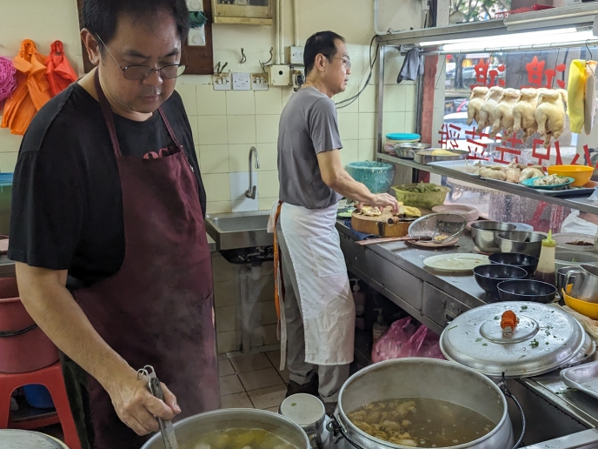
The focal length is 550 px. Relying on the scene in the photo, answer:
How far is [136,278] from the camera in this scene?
164cm

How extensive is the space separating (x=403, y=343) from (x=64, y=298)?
2078 millimetres

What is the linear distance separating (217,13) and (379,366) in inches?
114

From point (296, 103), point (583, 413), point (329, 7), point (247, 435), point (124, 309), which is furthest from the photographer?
point (329, 7)

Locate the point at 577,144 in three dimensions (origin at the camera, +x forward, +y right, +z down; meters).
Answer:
(2.96, 1.54, -0.45)

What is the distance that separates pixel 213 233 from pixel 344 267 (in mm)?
998

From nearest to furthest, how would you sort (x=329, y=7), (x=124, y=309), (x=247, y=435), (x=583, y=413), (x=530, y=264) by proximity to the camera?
1. (x=247, y=435)
2. (x=583, y=413)
3. (x=124, y=309)
4. (x=530, y=264)
5. (x=329, y=7)

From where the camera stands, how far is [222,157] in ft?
12.8

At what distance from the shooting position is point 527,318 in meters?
1.71

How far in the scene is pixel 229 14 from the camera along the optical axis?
3.66 metres

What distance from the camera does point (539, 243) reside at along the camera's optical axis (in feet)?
8.17

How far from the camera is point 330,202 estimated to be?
10.4 feet

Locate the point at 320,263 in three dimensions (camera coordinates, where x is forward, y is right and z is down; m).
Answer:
(3.13, 0.12, 0.22)

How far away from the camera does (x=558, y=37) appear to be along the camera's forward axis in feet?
8.62

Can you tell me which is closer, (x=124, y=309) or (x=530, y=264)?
(x=124, y=309)

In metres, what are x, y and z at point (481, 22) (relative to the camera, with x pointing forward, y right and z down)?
(2.77, 0.93, -1.03)

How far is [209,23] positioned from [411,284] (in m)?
2.19

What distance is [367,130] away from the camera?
4243mm

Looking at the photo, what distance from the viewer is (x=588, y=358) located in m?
1.66

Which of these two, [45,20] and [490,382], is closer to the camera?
[490,382]

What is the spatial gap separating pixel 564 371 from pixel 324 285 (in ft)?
5.68

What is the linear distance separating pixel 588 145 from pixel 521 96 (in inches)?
17.6

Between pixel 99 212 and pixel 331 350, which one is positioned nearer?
pixel 99 212
